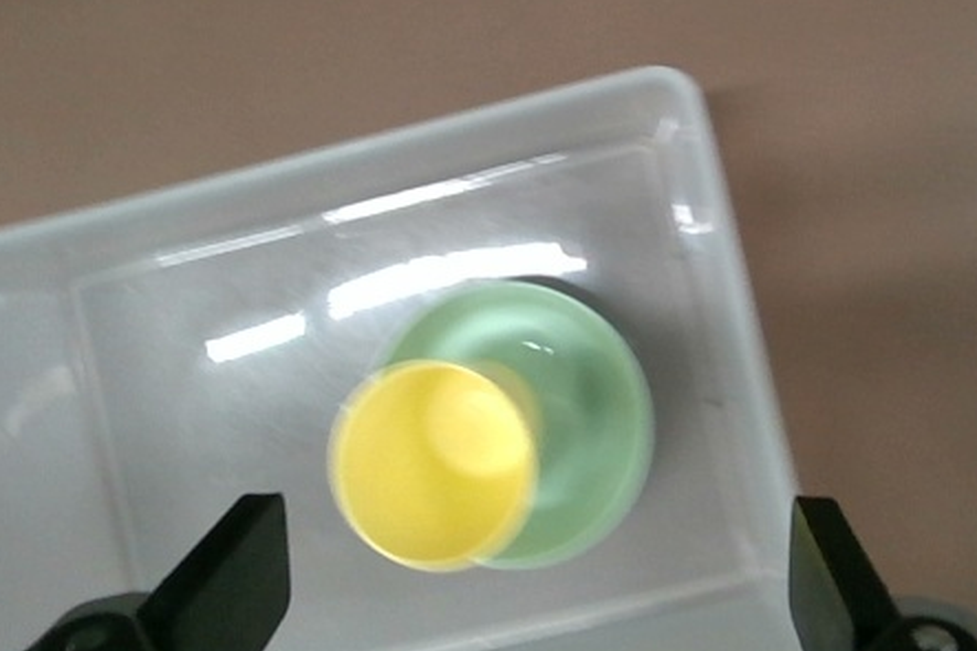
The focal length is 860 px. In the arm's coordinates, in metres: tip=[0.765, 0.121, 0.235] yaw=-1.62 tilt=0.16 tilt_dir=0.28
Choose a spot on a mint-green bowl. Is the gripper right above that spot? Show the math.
Mint-green bowl: pixel (574, 404)
Going straight down, the gripper lands at: (600, 393)
Offset right in the picture ≈ -0.013 m
Offset up in the picture ≈ -0.007 m
Picture right, in the arm's axes = (cos(yaw), sin(yaw)) = (cos(-1.62), sin(-1.62)) = (-0.049, -0.999)
Picture up, in the arm's axes = (-sin(yaw), cos(yaw)) = (0.999, -0.049)
Move = offset right · picture right + offset up · picture up = -0.013 · (-0.049, -0.999) + (-0.007) · (0.999, -0.049) = (-0.006, 0.013) m
Target = tip + move = (0.765, 0.121) + (-0.006, 0.013) = (0.759, 0.134) m
Distance to move = √((-0.006)² + 0.013²) = 0.014 m
Lined up (within 0.02 m)? 0.014 < 0.02, so yes
